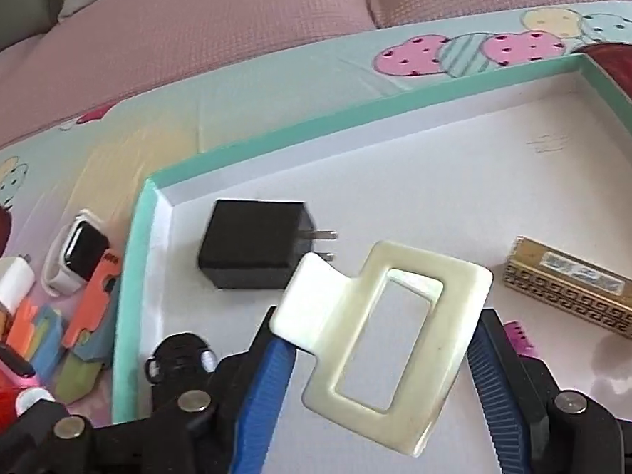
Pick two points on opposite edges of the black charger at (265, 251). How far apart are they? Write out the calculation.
Physical size ≈ 4.5 cm
Edge pixels: (265, 289), (267, 201)
Apparent size = √((267 - 265)² + (289 - 201)²) = 88 px
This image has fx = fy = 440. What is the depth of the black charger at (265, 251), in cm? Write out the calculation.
Depth = focal length × physical size / apparent size = 440 × 4.5 / 88 = 22.5 cm
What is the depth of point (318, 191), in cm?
25.6
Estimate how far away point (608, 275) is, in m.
0.168
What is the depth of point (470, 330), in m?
0.103
